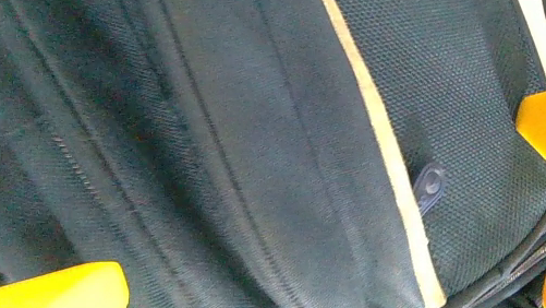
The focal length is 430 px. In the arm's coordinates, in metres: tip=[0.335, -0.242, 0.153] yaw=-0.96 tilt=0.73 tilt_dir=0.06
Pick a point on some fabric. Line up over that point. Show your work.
Fabric: pixel (192, 103)
Where the gripper would land: (281, 259)
Gap right in the picture ≈ -0.027 m
Gap up in the picture ≈ 0.042 m
Picture right, in the arm's axes = (cos(yaw), sin(yaw)) = (cos(-0.96), sin(-0.96)) = (0.574, -0.819)
Picture up, in the arm's axes = (-sin(yaw), cos(yaw)) = (0.819, 0.574)
Move = gap right · picture right + gap up · picture up = -0.027 · (0.574, -0.819) + 0.042 · (0.819, 0.574) = (0.019, 0.046) m
Target = tip + move = (0.335, -0.242) + (0.019, 0.046) = (0.354, -0.196) m
Length of the move = √(0.019² + 0.046²) = 0.050 m
Lined up to begin with (within 0.02 m)? 0.050 ≥ 0.02, so no
